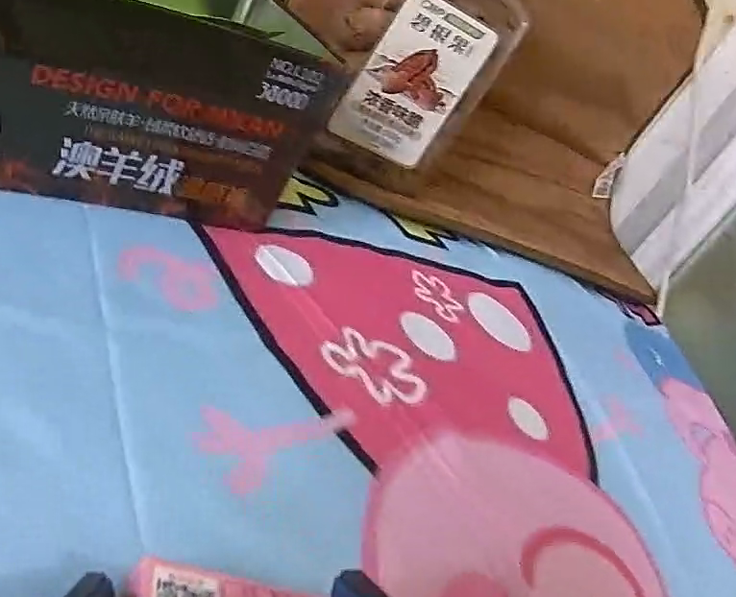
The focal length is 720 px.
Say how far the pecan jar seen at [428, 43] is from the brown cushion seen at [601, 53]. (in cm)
24.5
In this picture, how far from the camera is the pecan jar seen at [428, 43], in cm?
37.0
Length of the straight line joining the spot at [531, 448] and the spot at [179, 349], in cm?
15.8
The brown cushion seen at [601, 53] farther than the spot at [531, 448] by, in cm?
24.7
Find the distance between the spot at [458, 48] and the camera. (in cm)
37.4
